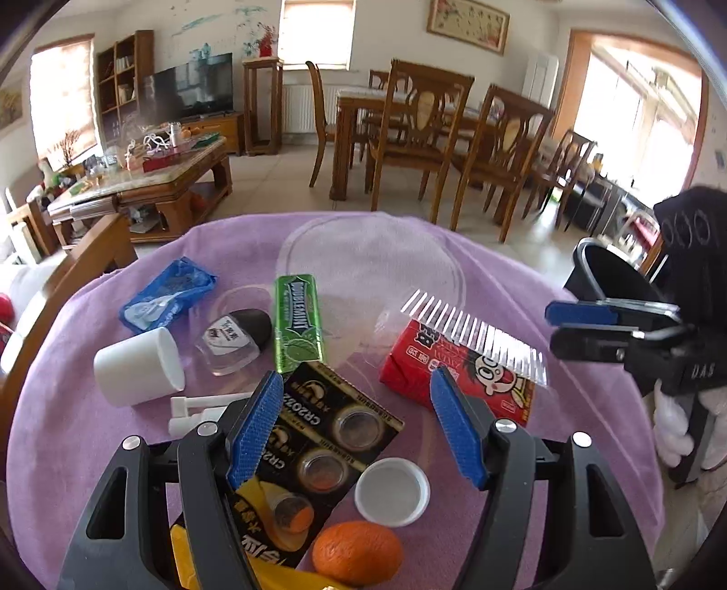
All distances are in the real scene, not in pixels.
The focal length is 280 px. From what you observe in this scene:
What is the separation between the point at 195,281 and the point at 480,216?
7.238ft

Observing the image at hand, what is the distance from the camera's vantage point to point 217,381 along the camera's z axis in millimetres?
147

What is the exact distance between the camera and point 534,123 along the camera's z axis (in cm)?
115.9

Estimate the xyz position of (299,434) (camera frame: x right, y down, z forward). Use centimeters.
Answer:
(-2.5, 5.7, 11.2)

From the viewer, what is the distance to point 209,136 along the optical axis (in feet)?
4.709

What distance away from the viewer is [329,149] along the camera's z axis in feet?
7.879

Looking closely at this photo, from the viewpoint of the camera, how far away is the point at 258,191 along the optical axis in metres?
1.887

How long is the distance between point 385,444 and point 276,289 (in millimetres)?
123

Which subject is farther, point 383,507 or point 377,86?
point 377,86

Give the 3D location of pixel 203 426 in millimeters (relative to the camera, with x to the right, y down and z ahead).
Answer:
(-46, 37, 70)

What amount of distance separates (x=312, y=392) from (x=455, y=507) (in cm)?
9.5

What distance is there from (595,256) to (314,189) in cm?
192.8

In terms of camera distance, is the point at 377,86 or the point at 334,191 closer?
the point at 334,191

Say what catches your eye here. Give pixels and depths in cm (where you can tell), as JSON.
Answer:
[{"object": "green gum pack", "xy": [298, 318], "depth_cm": 17.0}, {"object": "black bin", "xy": [609, 277]}, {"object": "red snack packet", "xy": [459, 372]}, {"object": "purple cloth", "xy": [91, 431]}, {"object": "battery card", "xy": [318, 436], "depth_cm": 11.3}]

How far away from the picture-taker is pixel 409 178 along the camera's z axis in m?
2.304

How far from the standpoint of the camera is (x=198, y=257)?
21.1 cm

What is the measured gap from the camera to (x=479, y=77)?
221.6 centimetres

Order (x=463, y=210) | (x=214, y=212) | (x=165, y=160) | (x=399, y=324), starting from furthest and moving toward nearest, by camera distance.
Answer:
(x=463, y=210)
(x=214, y=212)
(x=165, y=160)
(x=399, y=324)
